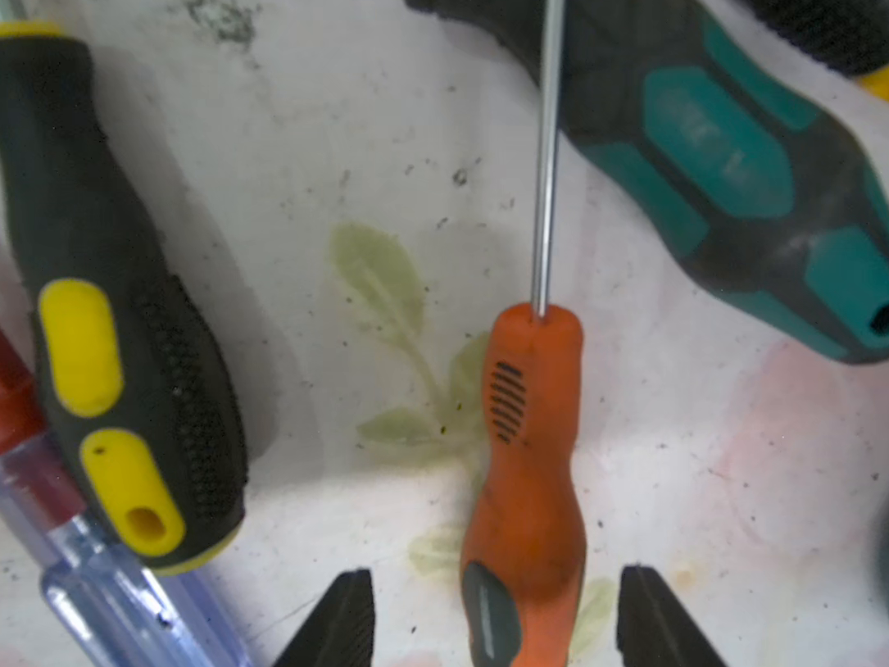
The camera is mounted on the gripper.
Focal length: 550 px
Q: Find the gripper displacement, left-right and up-down in the camera view, that aligns it with the orange-handled screwdriver seen at (525, 542). In inches, please.
A: Right: 0.2 inches, then up: 0.2 inches.
Q: how far sideways is the green handle seen at (744, 170) from the tool tip
In inches, please.
A: Right: 1.4 inches.
Q: Before grasping the black-yellow screwdriver seen at (132, 372), what lateral and vertical alignment move is needed? In inches, please.
A: Left: 2.2 inches, then up: 1.5 inches.
Q: find the forward offset of the green handle seen at (744, 170) from the fingertips along the approach axis
In inches, please.
A: ~0.7 inches.
Q: I'm the arm. In my wrist camera, how far is the green handle seen at (744, 170) above or below where I'm pointing? In inches, please.
A: Up: 2.6 inches.
